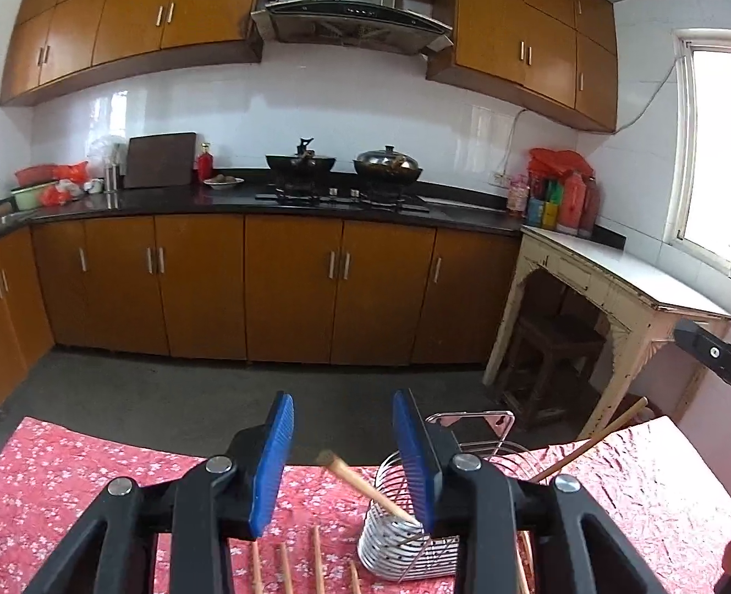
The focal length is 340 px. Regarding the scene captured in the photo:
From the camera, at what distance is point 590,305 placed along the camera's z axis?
143.3cm

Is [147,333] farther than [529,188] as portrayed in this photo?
No

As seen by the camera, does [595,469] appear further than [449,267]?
No

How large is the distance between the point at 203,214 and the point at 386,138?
40.68 inches

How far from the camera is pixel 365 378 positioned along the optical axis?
1542 mm

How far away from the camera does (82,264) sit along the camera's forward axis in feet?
3.647

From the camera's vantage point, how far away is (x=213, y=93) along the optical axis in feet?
4.656

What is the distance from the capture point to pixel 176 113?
1.421 metres

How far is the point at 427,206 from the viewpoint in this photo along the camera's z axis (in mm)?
1540

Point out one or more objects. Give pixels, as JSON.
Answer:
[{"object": "wooden chopstick", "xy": [363, 485]}, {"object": "wire utensil holder", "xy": [400, 539]}, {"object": "red floral tablecloth", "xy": [70, 485]}]

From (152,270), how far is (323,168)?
0.835 m

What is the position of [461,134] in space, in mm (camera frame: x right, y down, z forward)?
(550, -915, 1706)

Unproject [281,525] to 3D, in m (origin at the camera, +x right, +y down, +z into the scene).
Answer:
(-0.083, 0.234, 0.283)

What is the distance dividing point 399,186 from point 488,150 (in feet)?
2.376

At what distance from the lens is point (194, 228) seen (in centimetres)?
116.0

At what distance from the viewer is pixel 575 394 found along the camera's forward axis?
138.2 cm

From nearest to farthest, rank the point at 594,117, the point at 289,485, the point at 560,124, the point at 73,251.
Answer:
1. the point at 289,485
2. the point at 73,251
3. the point at 594,117
4. the point at 560,124

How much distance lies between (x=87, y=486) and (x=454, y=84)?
207.0 cm
